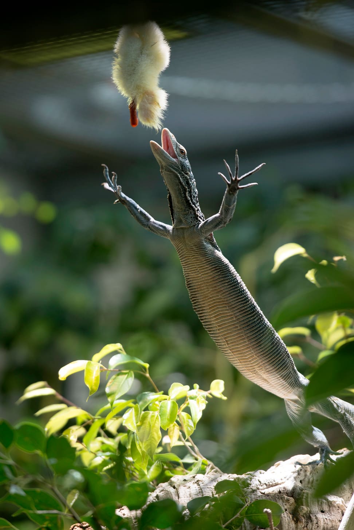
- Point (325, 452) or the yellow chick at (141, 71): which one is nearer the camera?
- The yellow chick at (141, 71)
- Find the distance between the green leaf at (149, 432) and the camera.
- 59.9 cm
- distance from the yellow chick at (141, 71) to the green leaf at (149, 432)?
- 30.3 cm
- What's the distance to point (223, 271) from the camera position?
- 61.7 cm
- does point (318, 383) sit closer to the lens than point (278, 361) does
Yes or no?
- Yes
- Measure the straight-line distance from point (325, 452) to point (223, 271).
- 21.6 cm
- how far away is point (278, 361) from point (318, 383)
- 22.8 cm
